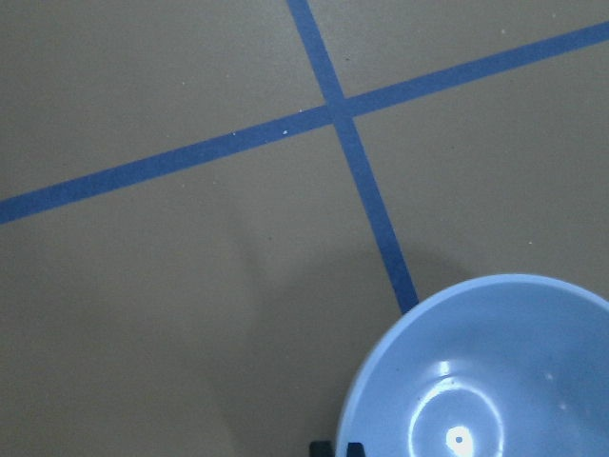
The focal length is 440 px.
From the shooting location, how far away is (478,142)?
0.217 meters

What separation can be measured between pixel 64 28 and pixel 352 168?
14.5 cm

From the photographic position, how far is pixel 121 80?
199mm

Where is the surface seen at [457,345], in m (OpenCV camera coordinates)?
(0.065, 0.049, 0.188)

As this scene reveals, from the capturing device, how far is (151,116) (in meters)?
0.198

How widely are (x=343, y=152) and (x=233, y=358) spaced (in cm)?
10.5

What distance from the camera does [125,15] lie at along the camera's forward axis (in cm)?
20.2

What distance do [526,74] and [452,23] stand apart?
0.046 meters

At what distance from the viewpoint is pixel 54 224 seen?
7.38 inches

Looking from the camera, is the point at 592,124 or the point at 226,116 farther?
the point at 592,124

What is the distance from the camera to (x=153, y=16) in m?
0.204

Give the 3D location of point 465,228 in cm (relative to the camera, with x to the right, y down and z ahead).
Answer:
(7.7, -0.1, 21.1)

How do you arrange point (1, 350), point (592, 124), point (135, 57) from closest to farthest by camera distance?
1. point (1, 350)
2. point (135, 57)
3. point (592, 124)

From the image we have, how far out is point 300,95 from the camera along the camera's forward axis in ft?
0.683

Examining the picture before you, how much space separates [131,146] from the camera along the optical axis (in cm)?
19.5

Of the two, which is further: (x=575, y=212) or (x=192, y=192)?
(x=575, y=212)

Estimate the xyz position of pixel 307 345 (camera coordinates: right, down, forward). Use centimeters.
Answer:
(0.1, 5.1, 19.5)

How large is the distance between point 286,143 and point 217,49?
0.179 feet

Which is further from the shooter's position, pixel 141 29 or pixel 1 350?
pixel 141 29

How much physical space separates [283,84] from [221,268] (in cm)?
9.1

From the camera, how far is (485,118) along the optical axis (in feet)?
0.719

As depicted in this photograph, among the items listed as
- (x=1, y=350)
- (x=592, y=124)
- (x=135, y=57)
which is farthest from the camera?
(x=592, y=124)

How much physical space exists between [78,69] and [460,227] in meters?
0.189
